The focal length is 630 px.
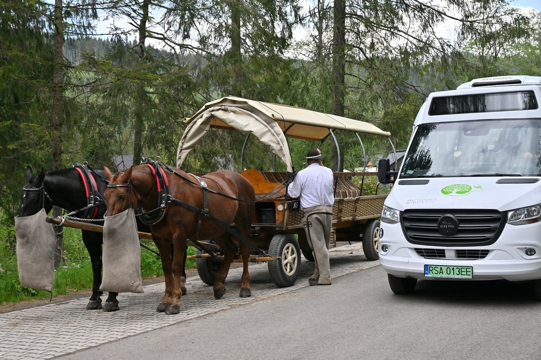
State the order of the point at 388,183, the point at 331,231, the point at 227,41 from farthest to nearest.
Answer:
the point at 227,41, the point at 331,231, the point at 388,183

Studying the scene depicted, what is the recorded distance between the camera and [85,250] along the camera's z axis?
14.2 meters

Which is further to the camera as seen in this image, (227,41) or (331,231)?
(227,41)

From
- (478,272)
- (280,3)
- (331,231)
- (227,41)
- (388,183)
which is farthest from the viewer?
(280,3)

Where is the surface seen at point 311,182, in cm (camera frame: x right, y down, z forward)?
(64, 5, 970)

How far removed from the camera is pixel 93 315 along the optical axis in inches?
318

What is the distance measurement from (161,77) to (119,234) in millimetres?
4871

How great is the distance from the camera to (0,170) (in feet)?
37.9

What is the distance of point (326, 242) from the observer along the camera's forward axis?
33.1 feet

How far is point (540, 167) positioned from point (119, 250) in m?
5.29

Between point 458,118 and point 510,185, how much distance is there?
1.53 m

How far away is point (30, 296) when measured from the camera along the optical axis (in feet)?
30.7

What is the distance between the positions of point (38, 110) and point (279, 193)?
4.99 metres

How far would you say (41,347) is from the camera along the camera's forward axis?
21.2 ft

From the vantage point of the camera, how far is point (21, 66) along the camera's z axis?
36.7ft

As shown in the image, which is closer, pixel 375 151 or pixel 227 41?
pixel 227 41

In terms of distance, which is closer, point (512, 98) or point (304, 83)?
point (512, 98)

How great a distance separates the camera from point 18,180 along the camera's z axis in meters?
11.9

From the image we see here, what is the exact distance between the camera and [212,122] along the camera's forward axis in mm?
10672

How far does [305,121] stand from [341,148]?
23.5ft

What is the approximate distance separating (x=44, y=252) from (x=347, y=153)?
12.2 meters

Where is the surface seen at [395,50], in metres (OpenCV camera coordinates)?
(3.47, -3.60, 17.38)

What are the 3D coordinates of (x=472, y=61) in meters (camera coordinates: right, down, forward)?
(5.79, -3.40, 17.95)
